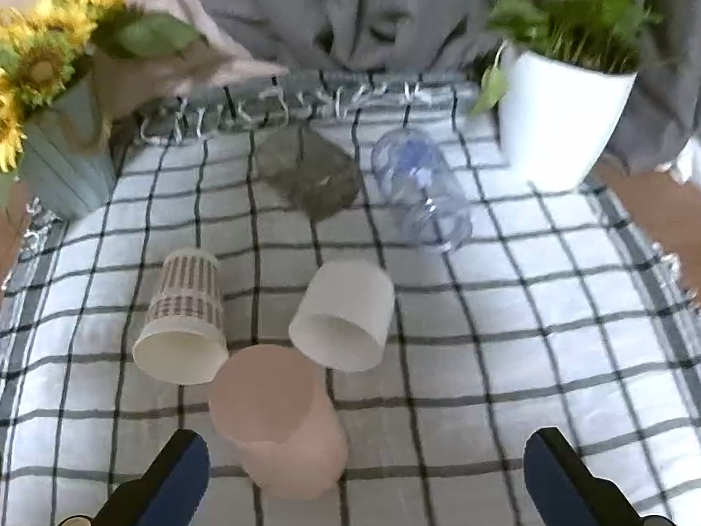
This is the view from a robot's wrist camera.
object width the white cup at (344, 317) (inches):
2.6
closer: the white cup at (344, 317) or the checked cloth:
white cup
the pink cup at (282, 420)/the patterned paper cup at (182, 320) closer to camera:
pink cup
